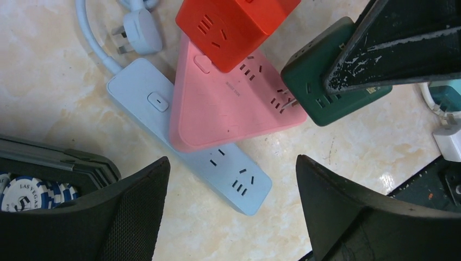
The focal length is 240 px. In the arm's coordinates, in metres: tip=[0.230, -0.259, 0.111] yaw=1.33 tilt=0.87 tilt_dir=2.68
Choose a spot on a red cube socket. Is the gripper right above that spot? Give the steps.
Red cube socket: at (228, 26)
Going straight down, the gripper lands at: (216, 149)
Error right in the picture ≈ -0.001 m
Error up in the picture ≈ 0.088 m
Picture right, in the arm's axes = (cos(yaw), sin(yaw)) = (cos(1.33), sin(1.33)) = (0.238, 0.971)
Picture up, in the arm's axes = (-sin(yaw), cos(yaw)) = (-0.971, 0.238)
Move = error right · picture right + error up · picture up = -0.001 · (0.238, 0.971) + 0.088 · (-0.971, 0.238) = (-0.086, 0.020) m
Target = tip + move = (0.230, -0.259) + (-0.086, 0.020) = (0.144, -0.239) m
Length of the move = √((-0.086)² + 0.020²) = 0.088 m
Lined up (within 0.02 m)? 0.088 ≥ 0.02, so no
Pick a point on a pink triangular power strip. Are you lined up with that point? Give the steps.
Pink triangular power strip: at (228, 104)
Going straight down, the gripper lands at: (216, 149)
Error right in the picture ≈ 0.007 m
Error up in the picture ≈ 0.039 m
Picture right, in the arm's axes = (cos(yaw), sin(yaw)) = (cos(1.33), sin(1.33)) = (0.238, 0.971)
Picture up, in the arm's axes = (-sin(yaw), cos(yaw)) = (-0.971, 0.238)
Move = error right · picture right + error up · picture up = 0.007 · (0.238, 0.971) + 0.039 · (-0.971, 0.238) = (-0.036, 0.016) m
Target = tip + move = (0.230, -0.259) + (-0.036, 0.016) = (0.194, -0.243) m
Length of the move = √((-0.036)² + 0.016²) = 0.039 m
Lined up (within 0.02 m)? 0.039 ≥ 0.02, so no
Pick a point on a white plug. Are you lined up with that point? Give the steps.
White plug: at (447, 135)
Going straight down, the gripper lands at: (216, 149)
Error right in the picture ≈ 0.304 m
Error up in the picture ≈ 0.009 m
Picture right, in the arm's axes = (cos(yaw), sin(yaw)) = (cos(1.33), sin(1.33)) = (0.238, 0.971)
Picture up, in the arm's axes = (-sin(yaw), cos(yaw)) = (-0.971, 0.238)
Move = error right · picture right + error up · picture up = 0.304 · (0.238, 0.971) + 0.009 · (-0.971, 0.238) = (0.064, 0.297) m
Target = tip + move = (0.230, -0.259) + (0.064, 0.297) = (0.294, 0.038) m
Length of the move = √(0.064² + 0.297²) = 0.304 m
Lined up (within 0.02 m)? 0.304 ≥ 0.02, so no
